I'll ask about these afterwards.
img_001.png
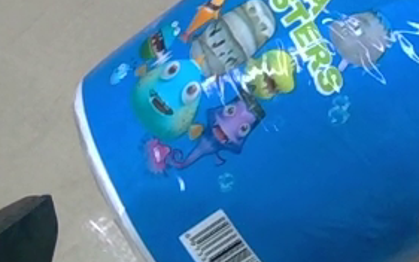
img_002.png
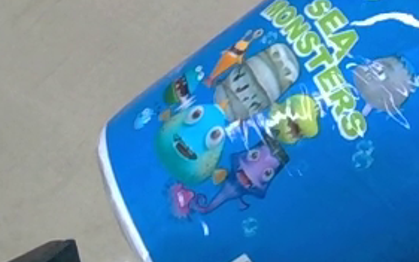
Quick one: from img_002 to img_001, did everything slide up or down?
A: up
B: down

A

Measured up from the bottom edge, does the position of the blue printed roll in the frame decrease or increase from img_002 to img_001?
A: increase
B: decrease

A

